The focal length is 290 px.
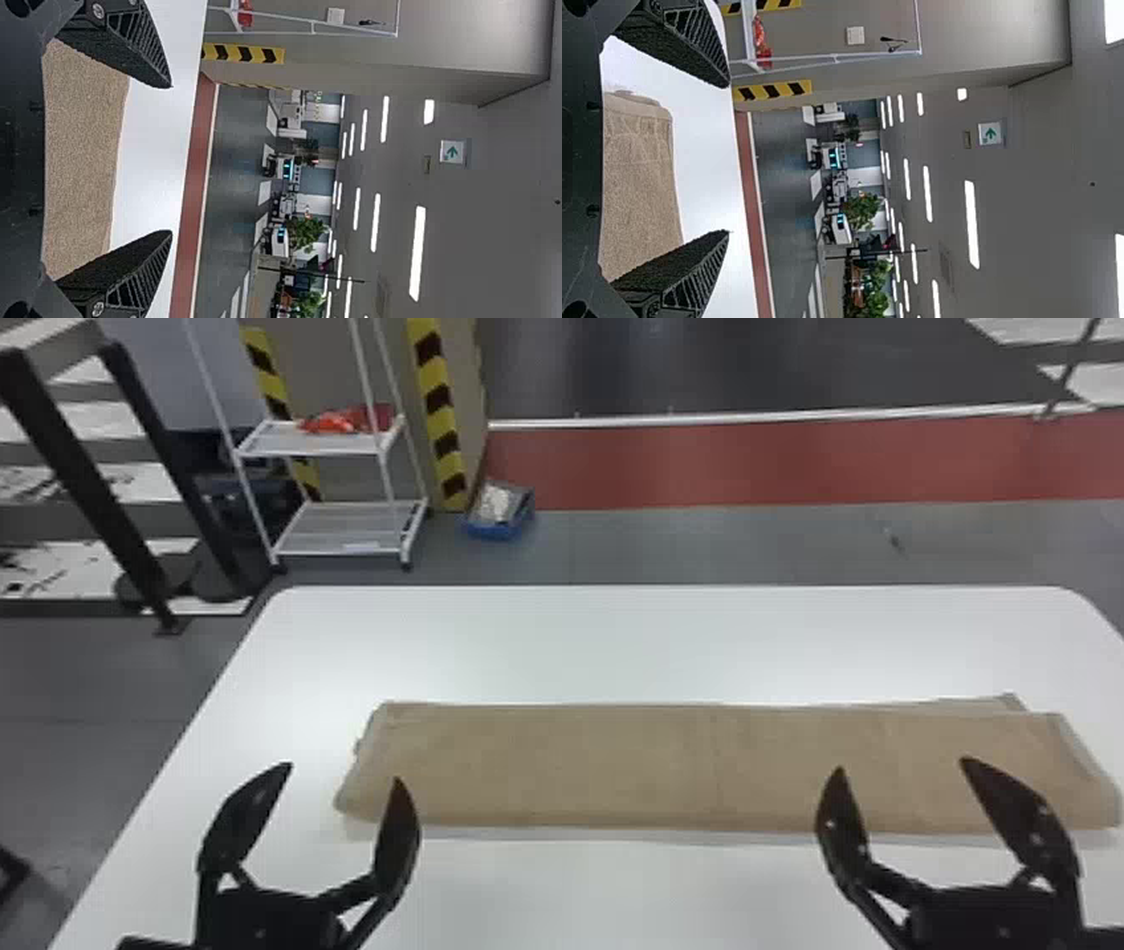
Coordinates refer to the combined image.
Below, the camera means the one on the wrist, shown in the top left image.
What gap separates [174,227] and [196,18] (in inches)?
17.34

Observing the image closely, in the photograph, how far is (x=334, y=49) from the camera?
2153mm

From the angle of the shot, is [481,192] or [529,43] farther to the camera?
[481,192]

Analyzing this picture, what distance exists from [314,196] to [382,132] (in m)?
4.114

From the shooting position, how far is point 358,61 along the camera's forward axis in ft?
7.003

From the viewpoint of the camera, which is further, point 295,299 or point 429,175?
point 295,299

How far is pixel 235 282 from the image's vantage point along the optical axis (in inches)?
197.06

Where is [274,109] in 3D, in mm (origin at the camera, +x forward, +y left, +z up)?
(7883, 281, 1327)

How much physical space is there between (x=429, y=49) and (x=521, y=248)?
161.6 cm

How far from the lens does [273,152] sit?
8548 millimetres

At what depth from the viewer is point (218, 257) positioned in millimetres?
3920

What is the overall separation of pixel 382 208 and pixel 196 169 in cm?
431.4

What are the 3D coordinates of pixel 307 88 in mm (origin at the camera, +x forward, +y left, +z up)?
(2834, -212, 686)

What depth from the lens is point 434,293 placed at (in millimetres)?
3355

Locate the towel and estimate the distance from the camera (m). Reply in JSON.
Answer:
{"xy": [82, 159], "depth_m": 0.326}

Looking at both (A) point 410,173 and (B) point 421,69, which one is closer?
(B) point 421,69

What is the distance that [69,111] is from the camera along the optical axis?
302 millimetres

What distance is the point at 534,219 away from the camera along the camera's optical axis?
2.011m
